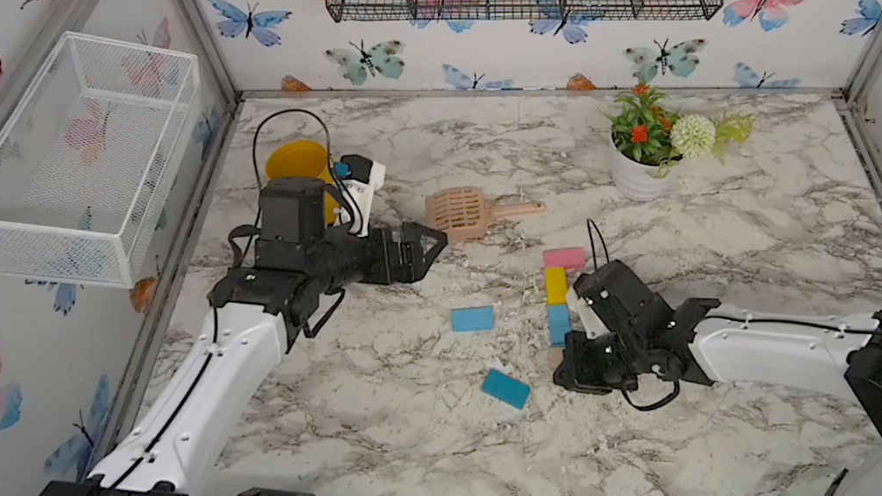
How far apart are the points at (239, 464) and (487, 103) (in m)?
0.696
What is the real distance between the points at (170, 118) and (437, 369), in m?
0.468
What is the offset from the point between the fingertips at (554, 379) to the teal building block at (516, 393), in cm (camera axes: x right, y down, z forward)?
-5.1, 2.0, 0.4
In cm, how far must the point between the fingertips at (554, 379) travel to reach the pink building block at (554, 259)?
20.1
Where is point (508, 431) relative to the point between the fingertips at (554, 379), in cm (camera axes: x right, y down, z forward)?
-6.2, 5.8, -2.6
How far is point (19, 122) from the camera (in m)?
0.662
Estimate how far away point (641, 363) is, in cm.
69.1
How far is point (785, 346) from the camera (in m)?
0.552
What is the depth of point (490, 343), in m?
0.929
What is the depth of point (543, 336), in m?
0.932
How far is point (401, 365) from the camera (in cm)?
90.7
